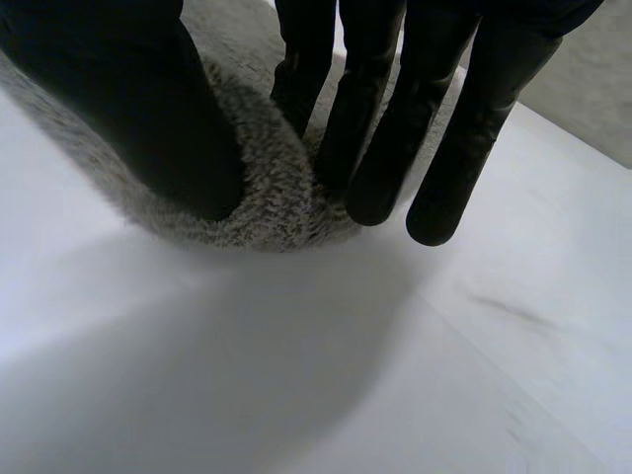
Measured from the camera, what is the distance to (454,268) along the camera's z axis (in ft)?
0.59

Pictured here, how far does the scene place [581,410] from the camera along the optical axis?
141 millimetres

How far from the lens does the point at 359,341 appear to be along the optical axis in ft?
0.42

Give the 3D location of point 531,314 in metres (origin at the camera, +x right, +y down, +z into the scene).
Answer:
(0.099, 0.036, 0.174)

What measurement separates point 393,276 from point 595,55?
0.56m

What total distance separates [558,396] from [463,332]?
0.04 m

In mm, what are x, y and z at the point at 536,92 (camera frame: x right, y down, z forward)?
(332, -210, 571)

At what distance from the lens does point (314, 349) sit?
0.12m

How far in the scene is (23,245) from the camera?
0.371 feet

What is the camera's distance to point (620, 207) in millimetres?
352

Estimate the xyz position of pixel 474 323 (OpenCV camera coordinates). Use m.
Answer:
(0.065, 0.036, 0.155)

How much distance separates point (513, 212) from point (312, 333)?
7.35 inches

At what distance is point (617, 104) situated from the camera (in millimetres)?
516

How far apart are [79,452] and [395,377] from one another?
8.6 centimetres

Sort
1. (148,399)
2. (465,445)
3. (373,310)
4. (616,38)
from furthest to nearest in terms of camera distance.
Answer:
(616,38) → (373,310) → (465,445) → (148,399)

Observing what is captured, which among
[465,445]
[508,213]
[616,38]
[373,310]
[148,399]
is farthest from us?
[616,38]

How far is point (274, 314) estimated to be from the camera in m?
0.12

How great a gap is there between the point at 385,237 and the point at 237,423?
106 mm

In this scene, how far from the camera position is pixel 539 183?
313 millimetres

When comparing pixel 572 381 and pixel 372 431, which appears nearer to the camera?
pixel 372 431

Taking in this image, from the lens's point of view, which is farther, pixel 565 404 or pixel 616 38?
pixel 616 38

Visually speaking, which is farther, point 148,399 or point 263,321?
point 263,321

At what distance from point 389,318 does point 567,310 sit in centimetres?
10.7
